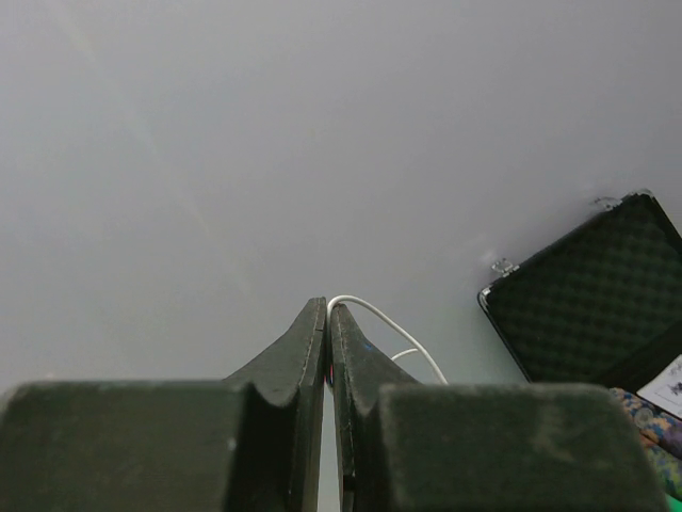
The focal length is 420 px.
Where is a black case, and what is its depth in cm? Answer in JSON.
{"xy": [588, 312], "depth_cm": 60.6}
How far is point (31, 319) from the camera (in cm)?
53.7
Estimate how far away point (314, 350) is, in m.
0.098
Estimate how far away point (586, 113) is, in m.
0.610
